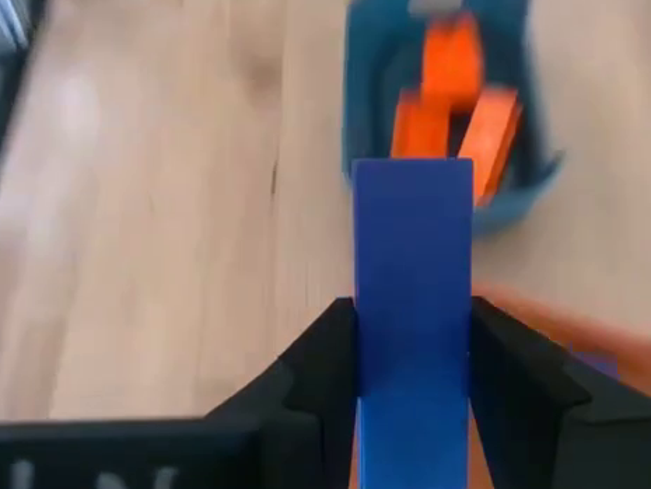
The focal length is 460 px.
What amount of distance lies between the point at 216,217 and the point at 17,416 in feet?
0.575

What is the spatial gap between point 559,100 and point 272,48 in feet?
0.738

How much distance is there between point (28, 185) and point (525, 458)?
16.65 inches

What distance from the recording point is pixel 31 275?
1.136 feet

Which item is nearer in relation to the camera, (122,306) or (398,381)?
(398,381)

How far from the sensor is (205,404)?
0.273 m

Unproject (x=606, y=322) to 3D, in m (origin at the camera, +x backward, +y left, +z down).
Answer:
(-0.225, -0.149, 0.042)

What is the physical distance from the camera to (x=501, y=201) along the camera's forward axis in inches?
9.43

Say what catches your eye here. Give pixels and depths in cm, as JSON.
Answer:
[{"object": "purple block", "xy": [410, 296], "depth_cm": 8.8}]

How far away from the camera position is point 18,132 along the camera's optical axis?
1.355 feet

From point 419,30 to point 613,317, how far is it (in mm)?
206

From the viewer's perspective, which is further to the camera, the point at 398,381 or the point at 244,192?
the point at 244,192

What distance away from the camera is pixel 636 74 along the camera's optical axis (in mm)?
270

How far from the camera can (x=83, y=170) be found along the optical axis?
14.73 inches

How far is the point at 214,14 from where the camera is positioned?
40.5 cm

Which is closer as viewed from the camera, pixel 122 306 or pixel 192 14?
pixel 122 306

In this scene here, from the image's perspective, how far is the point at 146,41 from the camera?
41.6 centimetres

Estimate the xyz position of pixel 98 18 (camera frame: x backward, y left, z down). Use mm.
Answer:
(-448, 215, -216)
